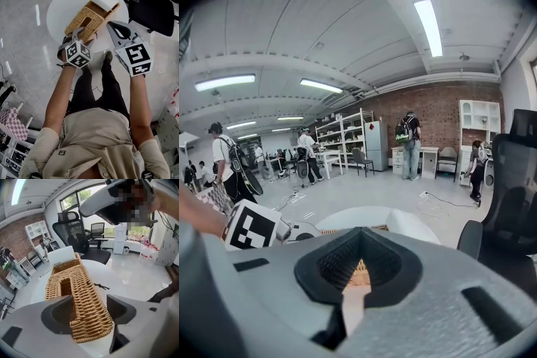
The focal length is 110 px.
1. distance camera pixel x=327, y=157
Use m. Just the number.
3.40
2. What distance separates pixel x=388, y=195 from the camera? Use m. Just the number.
1.94
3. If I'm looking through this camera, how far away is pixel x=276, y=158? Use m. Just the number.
4.94
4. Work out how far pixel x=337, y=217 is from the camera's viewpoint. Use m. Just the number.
0.48
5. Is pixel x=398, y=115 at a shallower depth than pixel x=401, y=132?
Nope
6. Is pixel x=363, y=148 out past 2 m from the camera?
Yep
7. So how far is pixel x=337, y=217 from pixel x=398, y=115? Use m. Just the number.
3.46
